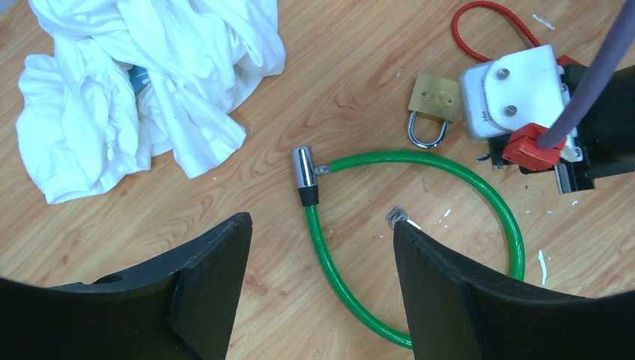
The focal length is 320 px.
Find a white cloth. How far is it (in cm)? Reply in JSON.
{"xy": [204, 43], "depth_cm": 27.0}
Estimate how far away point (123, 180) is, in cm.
34.7
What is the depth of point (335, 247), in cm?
33.1
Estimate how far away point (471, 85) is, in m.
0.173
